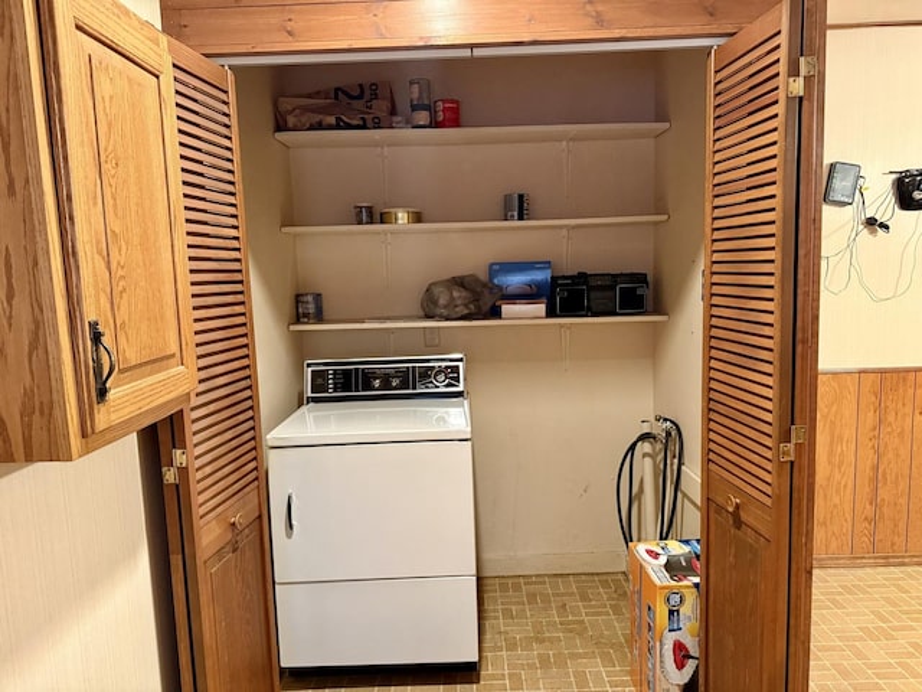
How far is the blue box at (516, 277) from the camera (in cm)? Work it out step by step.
Opposite edges: (488, 278), (551, 278)
Actual size: about 31.3 cm
Apparent size = 551 - 488 = 63 px
Focal length: about 650 px
Depth = focal length * actual size / apparent size = 650 * 31.3 / 63 = 322.9 cm
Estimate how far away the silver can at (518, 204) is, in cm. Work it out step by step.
Opposite edges: (516, 192), (516, 221)
Actual size: about 13.8 cm
Apparent size = 221 - 192 = 29 px
Depth = focal length * actual size / apparent size = 650 * 13.8 / 29 = 309.3 cm
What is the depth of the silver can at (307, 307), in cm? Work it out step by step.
Opposite edges: (309, 292), (309, 323)
Actual size: about 15.2 cm
Apparent size = 323 - 292 = 31 px
Depth = focal length * actual size / apparent size = 650 * 15.2 / 31 = 318.7 cm
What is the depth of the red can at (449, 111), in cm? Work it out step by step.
Opposite edges: (447, 98), (447, 128)
Actual size: about 14.1 cm
Apparent size = 128 - 98 = 30 px
Depth = focal length * actual size / apparent size = 650 * 14.1 / 30 = 305.5 cm
